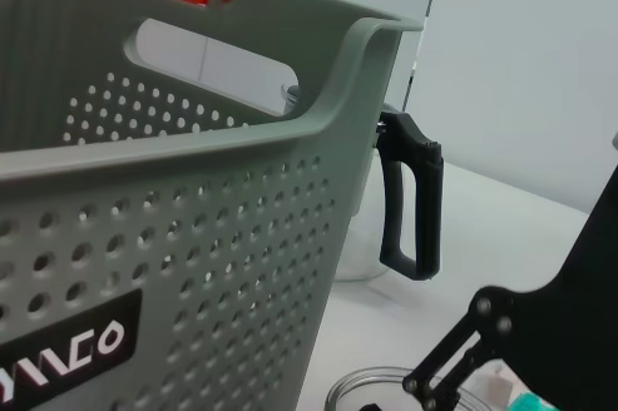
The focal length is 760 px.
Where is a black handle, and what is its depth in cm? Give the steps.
Position in the image: (403, 142)
Endpoints: (408, 115), (414, 280)
Size in pixels = sqrt((414 - 408)**2 + (280 - 115)**2) = 165 px
Actual size ~ 10.7 cm
Distance from the camera = focal length * actual size / size in pixels = 760 * 10.7 / 165 = 49.3 cm
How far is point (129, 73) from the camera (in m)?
0.406
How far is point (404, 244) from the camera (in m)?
0.589
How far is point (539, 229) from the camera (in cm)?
72.6
